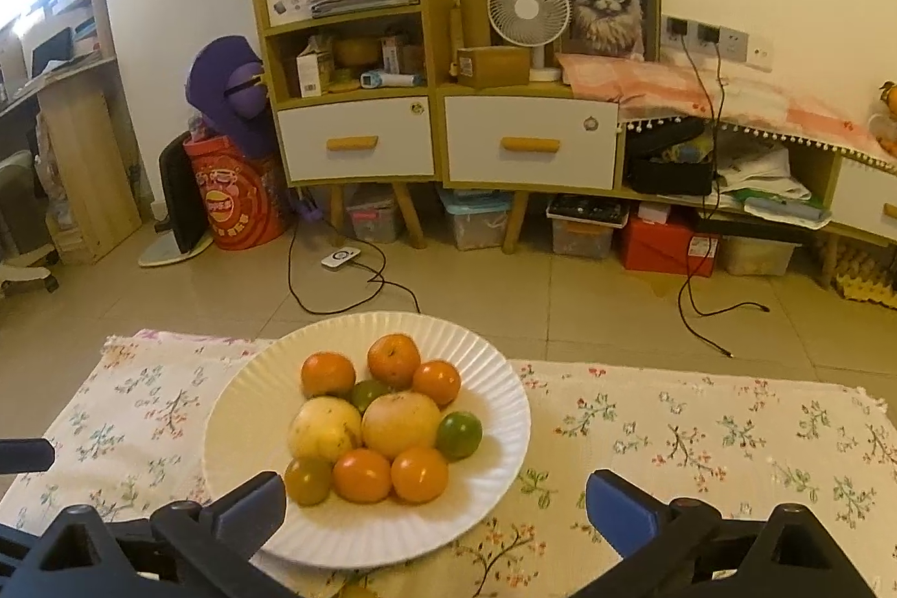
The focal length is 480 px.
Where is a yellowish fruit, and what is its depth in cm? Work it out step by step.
Pixel: (401, 422)
Edge pixels: (362, 435), (440, 411)
Size in the image = √((440 − 362)² + (435 − 411)²) = 82 px
Physical size ≈ 5.0 cm
Distance from the camera = focal length × physical size ÷ size in the image = 480 × 5.0 ÷ 82 = 29.3 cm
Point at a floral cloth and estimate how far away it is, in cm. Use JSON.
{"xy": [743, 445], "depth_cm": 29.5}
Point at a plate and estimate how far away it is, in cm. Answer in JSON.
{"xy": [337, 533], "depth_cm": 25.2}
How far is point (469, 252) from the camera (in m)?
1.166
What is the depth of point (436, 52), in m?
0.855
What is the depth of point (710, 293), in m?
0.978
